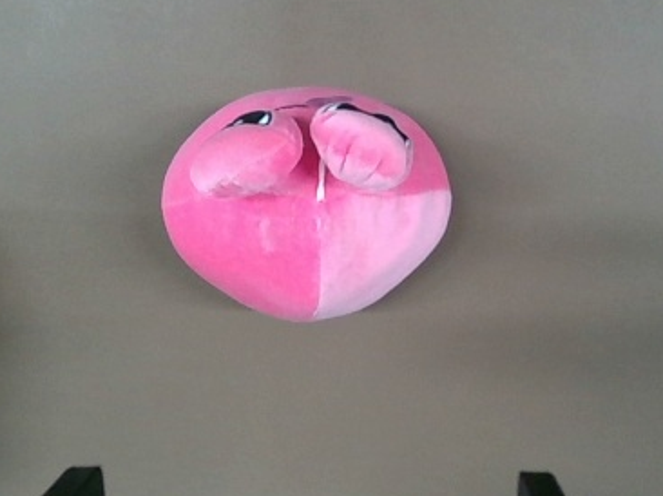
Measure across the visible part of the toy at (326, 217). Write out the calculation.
True span ≈ 17.2 cm
Endpoints: (219, 111), (394, 285)
Span in pixels = √((394 - 219)² + (285 - 111)²) = 247 px
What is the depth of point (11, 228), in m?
0.536
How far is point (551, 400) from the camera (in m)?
0.573
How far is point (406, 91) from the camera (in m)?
0.518
